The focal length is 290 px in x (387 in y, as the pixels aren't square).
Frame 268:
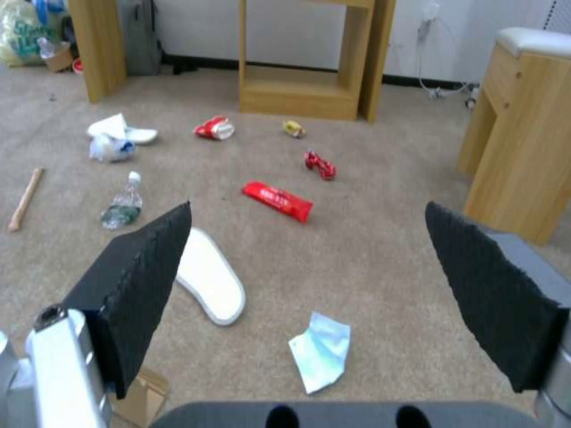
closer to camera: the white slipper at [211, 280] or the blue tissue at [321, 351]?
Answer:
The blue tissue.
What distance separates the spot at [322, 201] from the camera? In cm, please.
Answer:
92.5 cm.
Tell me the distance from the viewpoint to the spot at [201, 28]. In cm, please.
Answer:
180.0 cm.
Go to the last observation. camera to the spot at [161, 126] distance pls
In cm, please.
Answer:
121.2 cm.
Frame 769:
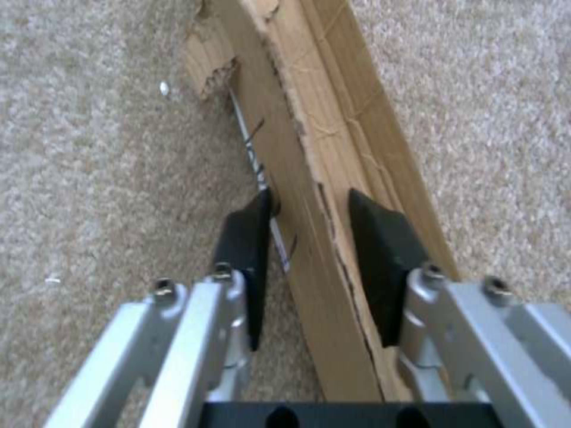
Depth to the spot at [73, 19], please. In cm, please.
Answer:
14.5 cm.
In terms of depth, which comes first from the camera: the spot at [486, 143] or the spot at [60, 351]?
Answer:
The spot at [60, 351].
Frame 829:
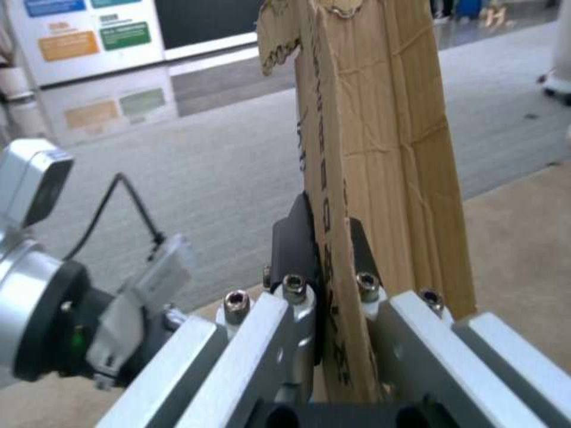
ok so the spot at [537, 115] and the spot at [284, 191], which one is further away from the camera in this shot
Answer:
The spot at [537, 115].
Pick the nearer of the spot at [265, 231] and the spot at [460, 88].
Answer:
The spot at [265, 231].
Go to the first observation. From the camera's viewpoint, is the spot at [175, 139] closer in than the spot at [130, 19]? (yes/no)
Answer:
Yes.
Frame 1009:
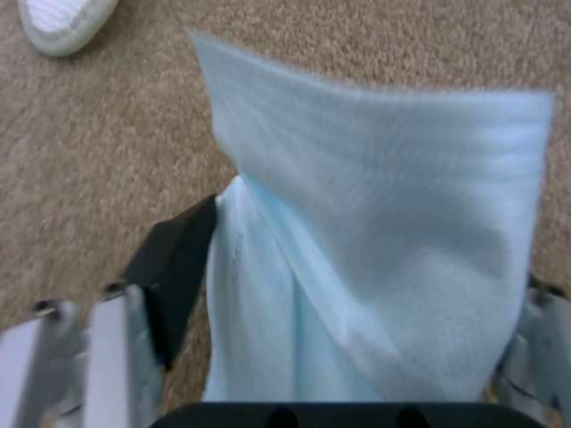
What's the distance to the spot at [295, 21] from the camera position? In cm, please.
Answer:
15.0 cm.
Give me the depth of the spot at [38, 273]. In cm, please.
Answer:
12.0 cm.
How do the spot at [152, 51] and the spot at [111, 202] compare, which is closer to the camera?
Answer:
The spot at [111, 202].
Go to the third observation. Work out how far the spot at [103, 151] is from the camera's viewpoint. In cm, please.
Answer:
219.5 cm.
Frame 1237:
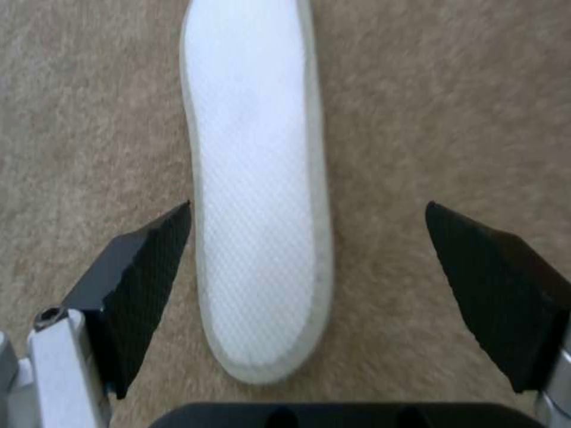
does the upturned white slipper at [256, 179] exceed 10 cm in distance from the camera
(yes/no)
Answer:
Yes.
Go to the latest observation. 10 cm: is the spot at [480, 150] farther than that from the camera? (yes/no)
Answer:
Yes.
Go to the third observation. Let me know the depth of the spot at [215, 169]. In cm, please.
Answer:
163.5 cm.
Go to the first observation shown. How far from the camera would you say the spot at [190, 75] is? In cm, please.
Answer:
173.6 cm.
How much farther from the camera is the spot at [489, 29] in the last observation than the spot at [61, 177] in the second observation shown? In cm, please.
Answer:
5.9 cm.
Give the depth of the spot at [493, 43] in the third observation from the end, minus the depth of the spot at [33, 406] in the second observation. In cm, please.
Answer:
312.2 cm.
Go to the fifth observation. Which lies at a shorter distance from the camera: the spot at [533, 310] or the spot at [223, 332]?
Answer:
The spot at [533, 310].
